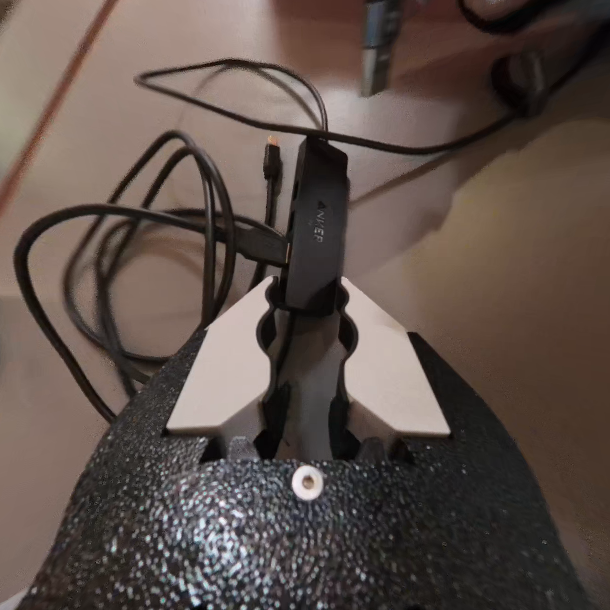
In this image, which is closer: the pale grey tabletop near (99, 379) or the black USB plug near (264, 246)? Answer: black USB plug
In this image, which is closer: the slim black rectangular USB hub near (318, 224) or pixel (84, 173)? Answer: slim black rectangular USB hub near (318, 224)
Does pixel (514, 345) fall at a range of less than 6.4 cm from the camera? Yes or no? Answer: No.
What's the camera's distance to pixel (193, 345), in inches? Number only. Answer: 3.4
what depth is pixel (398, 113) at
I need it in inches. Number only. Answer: 6.9
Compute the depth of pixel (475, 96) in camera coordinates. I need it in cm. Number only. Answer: 16.5
